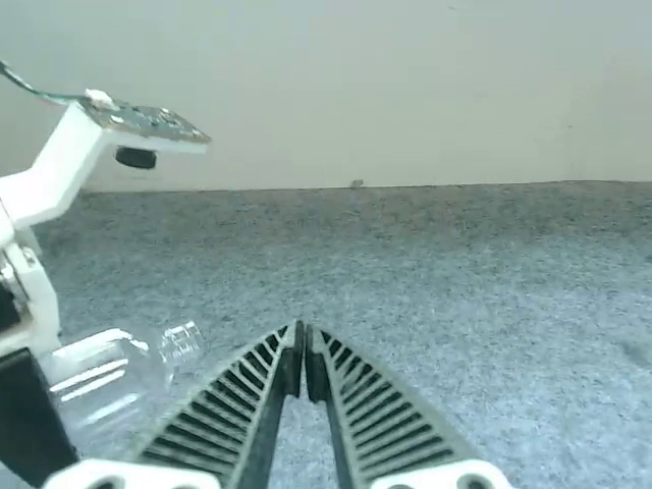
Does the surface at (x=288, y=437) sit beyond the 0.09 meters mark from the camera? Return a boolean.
True
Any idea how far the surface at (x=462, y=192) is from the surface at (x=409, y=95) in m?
0.102 meters.
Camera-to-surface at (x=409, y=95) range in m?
0.396 meters.
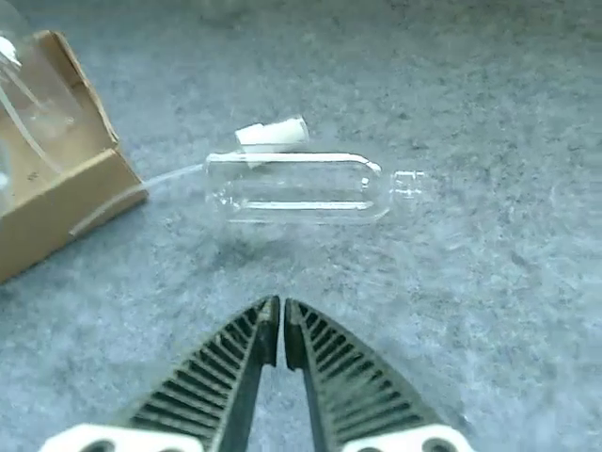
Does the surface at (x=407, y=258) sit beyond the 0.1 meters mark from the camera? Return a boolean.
True
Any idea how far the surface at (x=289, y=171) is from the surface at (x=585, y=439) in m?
0.188 meters.
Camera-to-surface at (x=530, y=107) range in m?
0.257 meters.
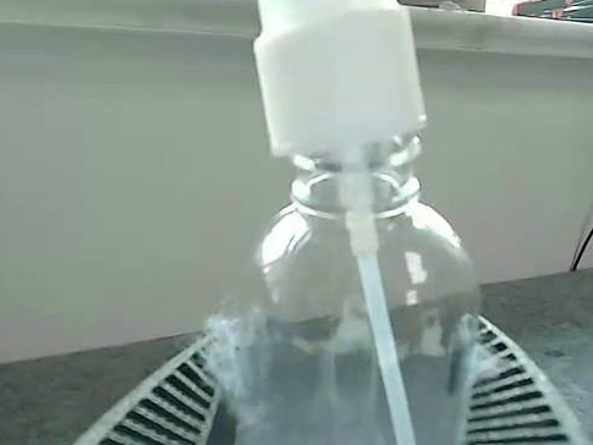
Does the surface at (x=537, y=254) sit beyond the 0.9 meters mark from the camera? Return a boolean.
False
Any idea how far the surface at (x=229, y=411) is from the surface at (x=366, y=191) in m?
0.049 meters.
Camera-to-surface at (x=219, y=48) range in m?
0.393 meters.
